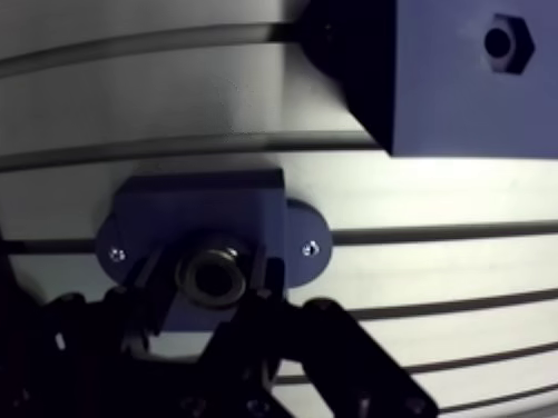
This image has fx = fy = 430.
Question: the depth at pixel (397, 126)? Round it.
Answer: 12 centimetres

Question: For this image, determine the depth of pixel (31, 198). Round it.
Answer: 20 centimetres

Question: How far away from the viewer does pixel (417, 347) sit? Round it.
Answer: 24 centimetres

Question: camera to pixel (280, 203) distance pls
Round it.
Answer: 18 centimetres

Question: What's the distance to pixel (471, 132) from the camera position? Round it.
Answer: 12 centimetres

Question: What is the distance between pixel (418, 68) and pixel (417, 347), measured point to point? Round it.
Answer: 19 centimetres

Question: i need the depth for pixel (418, 68)
Round it.
Answer: 11 centimetres

Question: What's the z-distance of pixel (501, 97) from the camera? Round it.
Answer: 12 centimetres

